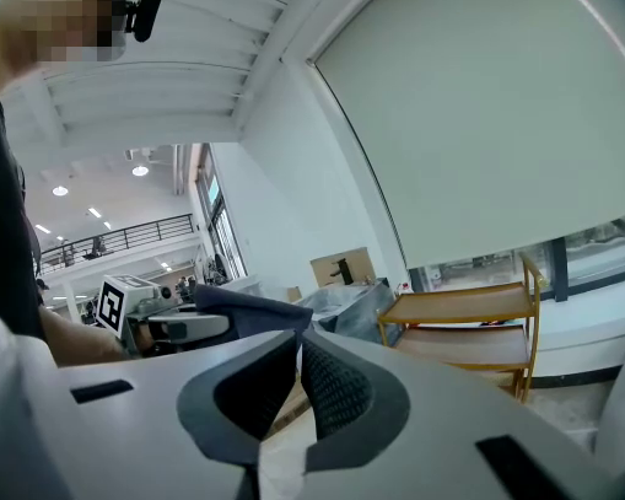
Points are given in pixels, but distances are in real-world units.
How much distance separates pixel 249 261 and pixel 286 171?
174.1cm

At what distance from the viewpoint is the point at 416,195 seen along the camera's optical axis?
1050mm

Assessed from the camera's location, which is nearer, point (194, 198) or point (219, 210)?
point (219, 210)

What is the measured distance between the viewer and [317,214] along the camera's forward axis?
1452 mm

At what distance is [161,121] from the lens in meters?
1.43

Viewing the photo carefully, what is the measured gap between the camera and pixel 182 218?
584.9cm

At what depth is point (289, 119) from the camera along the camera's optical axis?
138.3cm

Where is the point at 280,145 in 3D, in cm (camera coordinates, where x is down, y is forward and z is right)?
(-97.2, 156.7, -29.1)

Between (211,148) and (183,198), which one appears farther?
(183,198)

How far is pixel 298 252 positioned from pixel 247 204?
1.19 m

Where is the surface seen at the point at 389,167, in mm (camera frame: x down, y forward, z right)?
(-541, 1126, 519)

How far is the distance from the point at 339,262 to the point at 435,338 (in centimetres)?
73.7

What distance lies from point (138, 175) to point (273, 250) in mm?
6705

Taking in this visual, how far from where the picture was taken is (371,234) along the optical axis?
3.698 feet

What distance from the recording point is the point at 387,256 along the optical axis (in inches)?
44.79

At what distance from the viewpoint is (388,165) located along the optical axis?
1128 millimetres

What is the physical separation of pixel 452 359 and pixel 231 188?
3.22m

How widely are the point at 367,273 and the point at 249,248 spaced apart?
204.7cm

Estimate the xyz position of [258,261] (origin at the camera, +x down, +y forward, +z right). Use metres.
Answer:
(0.163, 2.612, -0.780)

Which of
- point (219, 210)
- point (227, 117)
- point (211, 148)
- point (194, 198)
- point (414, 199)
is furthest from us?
point (194, 198)

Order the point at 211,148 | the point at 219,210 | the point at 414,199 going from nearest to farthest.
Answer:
the point at 414,199 < the point at 211,148 < the point at 219,210

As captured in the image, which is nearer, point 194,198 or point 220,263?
point 220,263

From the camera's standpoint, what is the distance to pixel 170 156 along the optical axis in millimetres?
4950
